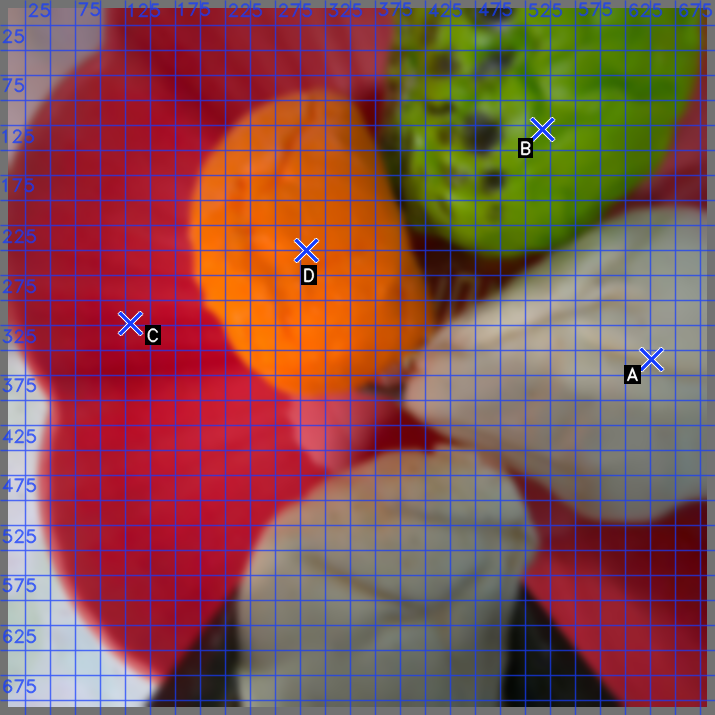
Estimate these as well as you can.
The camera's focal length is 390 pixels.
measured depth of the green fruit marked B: 6.9 cm
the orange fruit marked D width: 4.6 cm
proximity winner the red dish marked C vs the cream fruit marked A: the cream fruit
